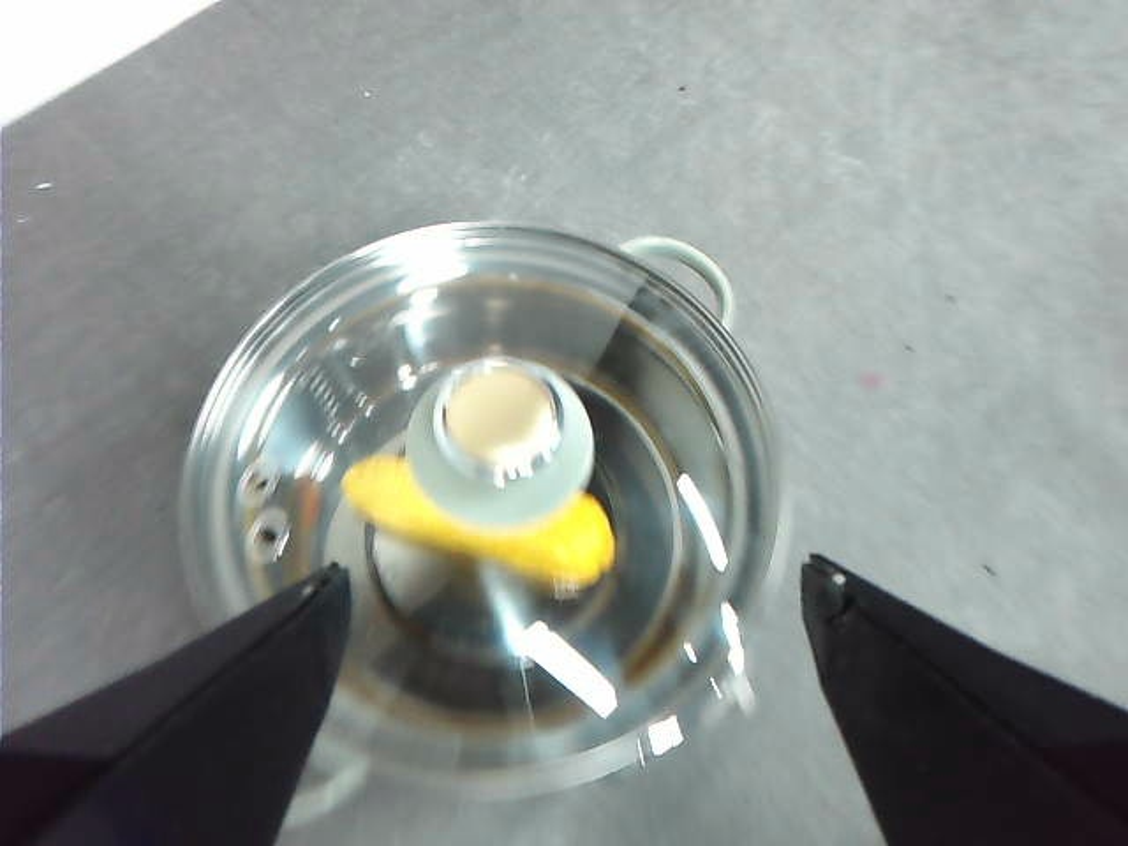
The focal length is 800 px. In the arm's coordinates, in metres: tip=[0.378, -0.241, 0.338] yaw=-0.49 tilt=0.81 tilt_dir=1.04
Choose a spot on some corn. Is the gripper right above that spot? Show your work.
Corn: pixel (564, 543)
Where the gripper would land: (556, 716)
Gap right in the picture ~ 0.005 m
Gap up in the picture ~ 0.078 m
Picture right, in the arm's axes = (cos(yaw), sin(yaw)) = (cos(-0.49), sin(-0.49)) = (0.882, -0.471)
Picture up, in the arm's axes = (-sin(yaw), cos(yaw)) = (0.471, 0.882)
Move = gap right * picture right + gap up * picture up = 0.005 * (0.882, -0.471) + 0.078 * (0.471, 0.882) = (0.041, 0.066) m
Goal = tip + move = (0.378, -0.241) + (0.041, 0.066) = (0.419, -0.175) m
Distance to move = sqrt(0.041**2 + 0.066**2) = 0.078 m
Lined up (within 0.02 m)? 0.078 >= 0.02, so no
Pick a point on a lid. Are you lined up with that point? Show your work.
Lid: pixel (319, 425)
Where the gripper would land: (556, 716)
Gap right in the picture ~ -0.108 m
Gap up in the picture ~ 0.125 m
Picture right, in the arm's axes = (cos(yaw), sin(yaw)) = (cos(-0.49), sin(-0.49)) = (0.882, -0.471)
Picture up, in the arm's axes = (-sin(yaw), cos(yaw)) = (0.471, 0.882)
Move = gap right * picture right + gap up * picture up = -0.108 * (0.882, -0.471) + 0.125 * (0.471, 0.882) = (-0.036, 0.161) m
Goal = tip + move = (0.378, -0.241) + (-0.036, 0.161) = (0.342, -0.080) m
Distance to move = sqrt((-0.036)**2 + 0.161**2) = 0.165 m
Lined up (within 0.02 m)? 0.165 >= 0.02, so no
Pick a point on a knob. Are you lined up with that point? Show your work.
Knob: pixel (494, 439)
Where the gripper would land: (556, 716)
Gap right in the picture ~ -0.023 m
Gap up in the picture ~ 0.084 m
Picture right, in the arm's axes = (cos(yaw), sin(yaw)) = (cos(-0.49), sin(-0.49)) = (0.882, -0.471)
Picture up, in the arm's axes = (-sin(yaw), cos(yaw)) = (0.471, 0.882)
Move = gap right * picture right + gap up * picture up = -0.023 * (0.882, -0.471) + 0.084 * (0.471, 0.882) = (0.019, 0.085) m
Goal = tip + move = (0.378, -0.241) + (0.019, 0.085) = (0.397, -0.156) m
Distance to move = sqrt(0.019**2 + 0.085**2) = 0.087 m
Lined up (within 0.02 m)? 0.087 >= 0.02, so no
